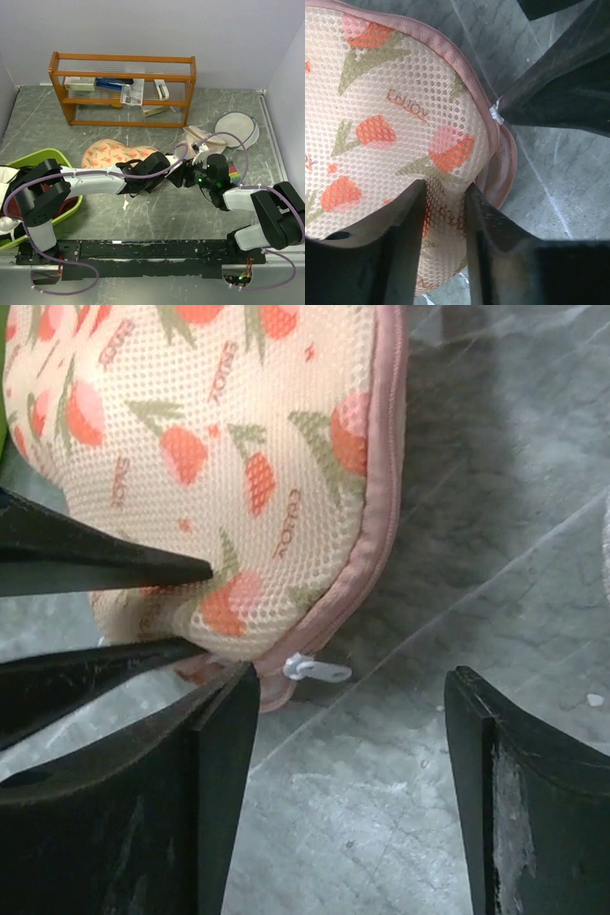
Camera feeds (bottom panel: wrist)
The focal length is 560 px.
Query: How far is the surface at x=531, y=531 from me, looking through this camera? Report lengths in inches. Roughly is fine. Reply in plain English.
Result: Around 7 inches.
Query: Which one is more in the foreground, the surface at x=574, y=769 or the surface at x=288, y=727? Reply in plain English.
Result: The closer one is the surface at x=574, y=769.
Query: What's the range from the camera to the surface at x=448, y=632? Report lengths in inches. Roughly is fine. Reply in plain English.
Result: The depth is 7 inches.
